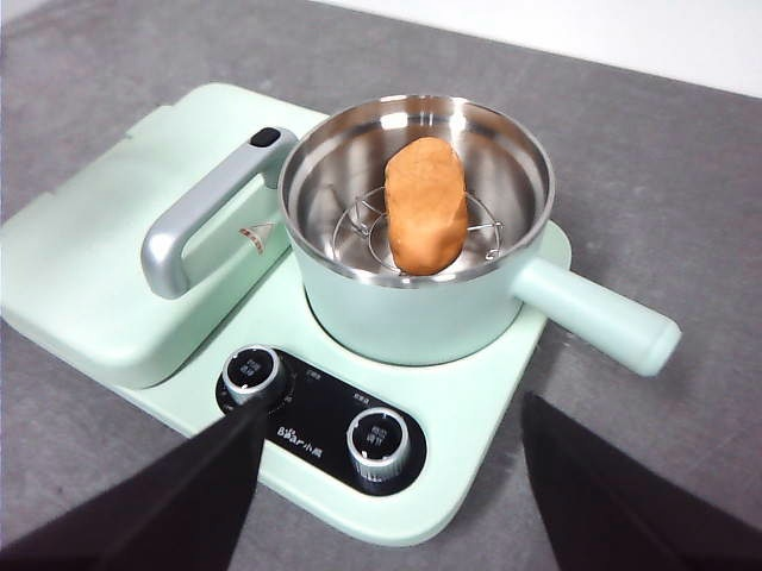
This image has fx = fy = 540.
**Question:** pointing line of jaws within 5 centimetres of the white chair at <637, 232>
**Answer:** I can't tell, because I don't see any white chair.

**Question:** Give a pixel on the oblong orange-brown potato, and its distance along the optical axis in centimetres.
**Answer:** <425, 205>, 30 centimetres

